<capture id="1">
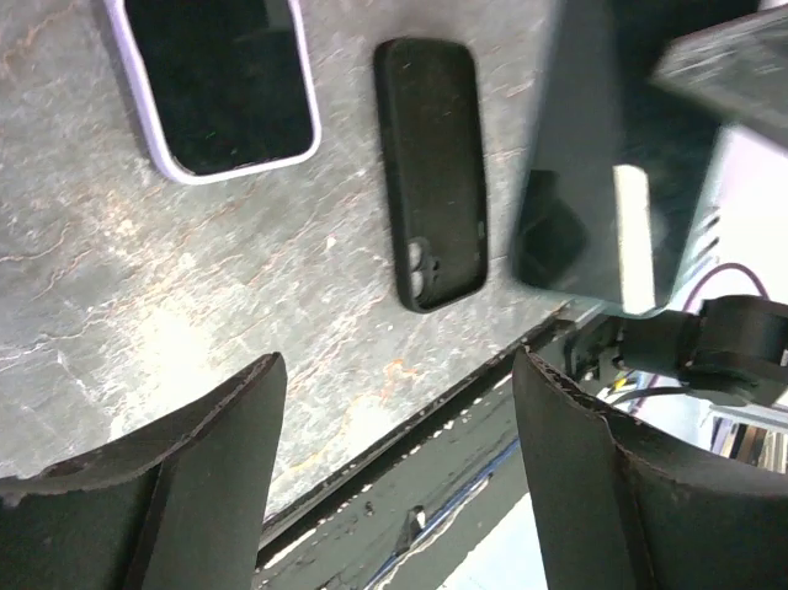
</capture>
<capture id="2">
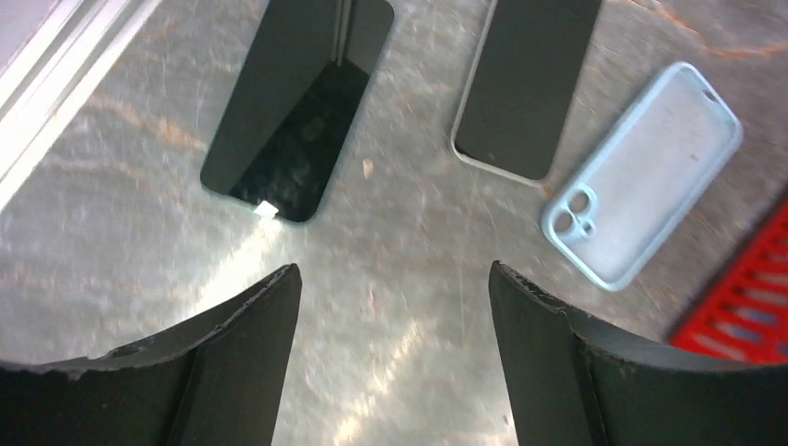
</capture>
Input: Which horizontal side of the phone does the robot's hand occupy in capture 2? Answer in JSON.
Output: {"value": "left"}
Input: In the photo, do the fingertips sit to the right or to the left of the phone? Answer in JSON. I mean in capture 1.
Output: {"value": "right"}
